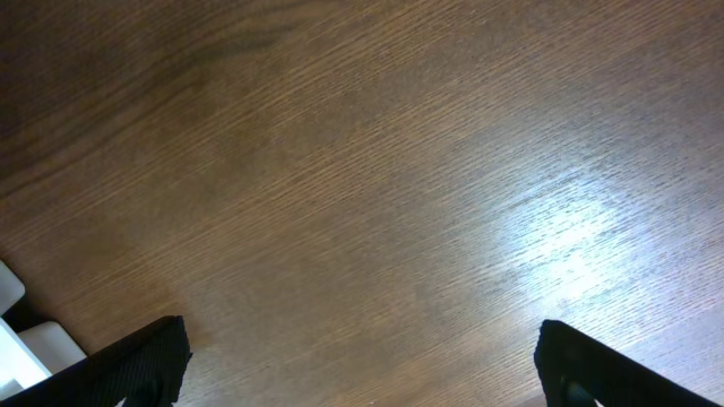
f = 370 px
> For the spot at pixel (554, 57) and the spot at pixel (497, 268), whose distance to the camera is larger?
Looks like the spot at pixel (497, 268).
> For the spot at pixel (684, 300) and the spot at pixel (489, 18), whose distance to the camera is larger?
Looks like the spot at pixel (684, 300).
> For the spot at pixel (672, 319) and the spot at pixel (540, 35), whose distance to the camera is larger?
Looks like the spot at pixel (672, 319).
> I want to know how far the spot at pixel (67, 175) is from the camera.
That's 8.6 inches.
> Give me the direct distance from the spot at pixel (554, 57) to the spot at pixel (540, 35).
About 0.6 inches.
